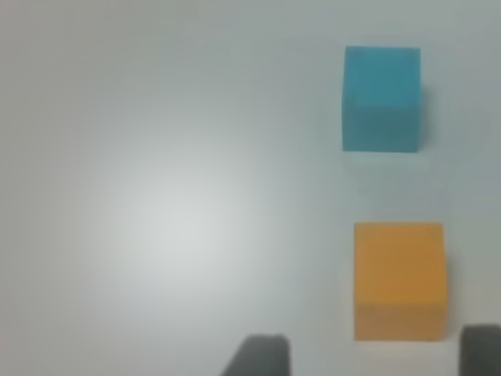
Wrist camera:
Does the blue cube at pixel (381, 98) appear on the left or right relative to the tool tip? right
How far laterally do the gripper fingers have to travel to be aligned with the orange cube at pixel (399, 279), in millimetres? right by 29
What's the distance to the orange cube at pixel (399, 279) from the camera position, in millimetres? 351
